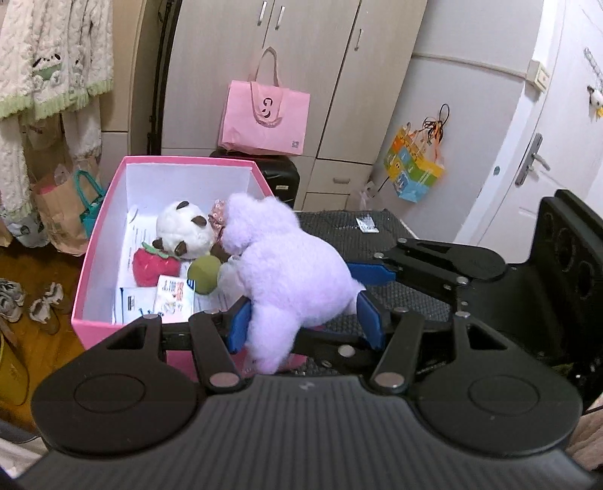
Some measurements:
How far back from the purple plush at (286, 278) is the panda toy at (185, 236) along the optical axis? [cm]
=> 19.0 centimeters
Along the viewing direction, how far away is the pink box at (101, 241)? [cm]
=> 22.7 centimeters
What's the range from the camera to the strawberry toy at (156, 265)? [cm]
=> 28.8 centimeters
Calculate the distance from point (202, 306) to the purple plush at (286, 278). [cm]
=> 21.0 centimeters
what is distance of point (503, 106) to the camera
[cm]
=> 69.6 centimeters
